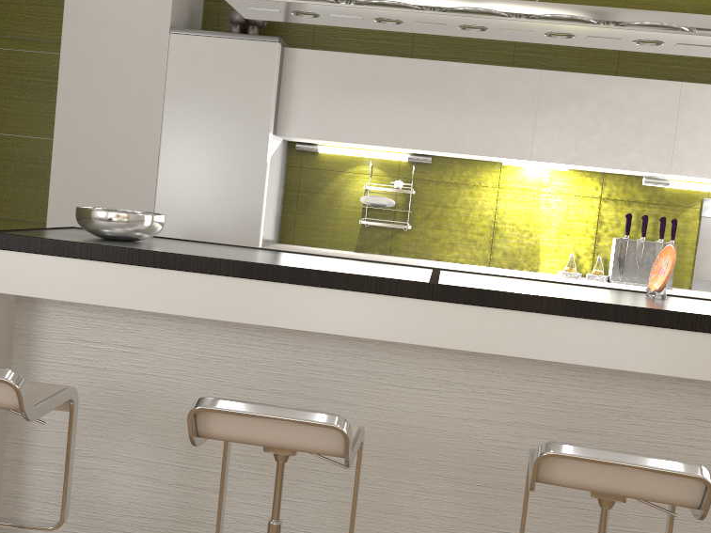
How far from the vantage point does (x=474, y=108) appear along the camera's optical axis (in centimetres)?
396

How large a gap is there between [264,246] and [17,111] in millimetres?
1383

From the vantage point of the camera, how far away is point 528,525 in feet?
9.15

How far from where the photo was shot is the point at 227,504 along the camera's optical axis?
2.90 metres

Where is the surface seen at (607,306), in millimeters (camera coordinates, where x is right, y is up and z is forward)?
(755, -121, 2505)

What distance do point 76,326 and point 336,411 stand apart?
3.14 ft

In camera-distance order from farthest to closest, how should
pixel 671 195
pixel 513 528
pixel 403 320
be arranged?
pixel 671 195 > pixel 513 528 > pixel 403 320

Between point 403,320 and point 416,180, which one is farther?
point 416,180

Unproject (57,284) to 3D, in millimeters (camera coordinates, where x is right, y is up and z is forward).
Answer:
(-964, -58, 2704)

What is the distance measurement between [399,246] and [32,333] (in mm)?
2018

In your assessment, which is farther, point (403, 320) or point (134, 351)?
point (134, 351)

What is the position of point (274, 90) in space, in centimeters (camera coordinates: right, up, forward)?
(-39, 83, 394)

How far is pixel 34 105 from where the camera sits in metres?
4.07

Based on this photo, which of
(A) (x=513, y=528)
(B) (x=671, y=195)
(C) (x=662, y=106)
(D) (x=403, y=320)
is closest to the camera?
(D) (x=403, y=320)

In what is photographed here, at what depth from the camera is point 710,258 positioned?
4.20m

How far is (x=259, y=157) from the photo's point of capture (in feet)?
13.0

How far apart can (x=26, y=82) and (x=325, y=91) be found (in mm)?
1464

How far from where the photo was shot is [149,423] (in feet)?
9.57

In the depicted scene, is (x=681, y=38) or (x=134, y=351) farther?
(x=134, y=351)

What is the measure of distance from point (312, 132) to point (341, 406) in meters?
1.68

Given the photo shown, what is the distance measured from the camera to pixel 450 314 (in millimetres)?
2565

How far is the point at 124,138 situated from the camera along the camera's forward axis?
13.2 feet

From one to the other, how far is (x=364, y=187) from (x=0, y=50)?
1.91 m
